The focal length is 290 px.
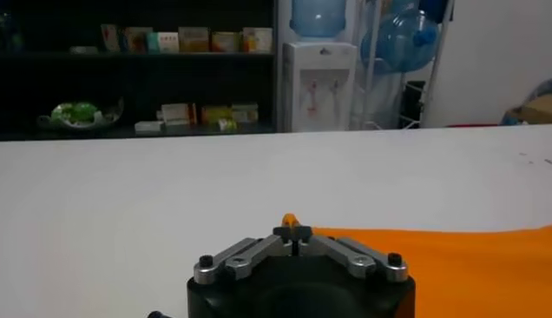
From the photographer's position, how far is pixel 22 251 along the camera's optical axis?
0.795ft

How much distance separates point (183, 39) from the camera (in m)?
1.420

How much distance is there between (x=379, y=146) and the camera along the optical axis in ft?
1.499

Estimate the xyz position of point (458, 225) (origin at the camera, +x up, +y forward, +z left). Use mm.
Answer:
(-65, 279, -180)

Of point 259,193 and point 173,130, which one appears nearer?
point 259,193

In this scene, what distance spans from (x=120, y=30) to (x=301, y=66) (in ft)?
3.077

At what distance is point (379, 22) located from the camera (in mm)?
1376

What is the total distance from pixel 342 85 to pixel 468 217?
1.151 meters

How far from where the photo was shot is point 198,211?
298 mm

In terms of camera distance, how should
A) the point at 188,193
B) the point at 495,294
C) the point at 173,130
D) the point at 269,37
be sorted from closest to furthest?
1. the point at 495,294
2. the point at 188,193
3. the point at 269,37
4. the point at 173,130

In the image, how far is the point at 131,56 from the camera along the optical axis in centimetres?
130.8

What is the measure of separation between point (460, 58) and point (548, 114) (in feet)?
1.980

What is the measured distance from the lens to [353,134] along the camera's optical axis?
504 millimetres

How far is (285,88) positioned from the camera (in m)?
1.509

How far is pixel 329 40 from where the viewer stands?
135.7 cm

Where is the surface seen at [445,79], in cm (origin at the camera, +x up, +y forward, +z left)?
(49.9, 180.2, -107.0)

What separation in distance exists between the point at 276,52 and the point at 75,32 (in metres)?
1.037

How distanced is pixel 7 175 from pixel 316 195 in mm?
392

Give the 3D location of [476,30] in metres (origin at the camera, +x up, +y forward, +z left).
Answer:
(0.758, 1.697, -1.192)

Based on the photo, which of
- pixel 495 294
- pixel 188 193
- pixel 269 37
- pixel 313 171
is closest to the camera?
pixel 495 294

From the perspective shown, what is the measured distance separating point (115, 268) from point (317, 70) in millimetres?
1227

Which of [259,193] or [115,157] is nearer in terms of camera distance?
[259,193]
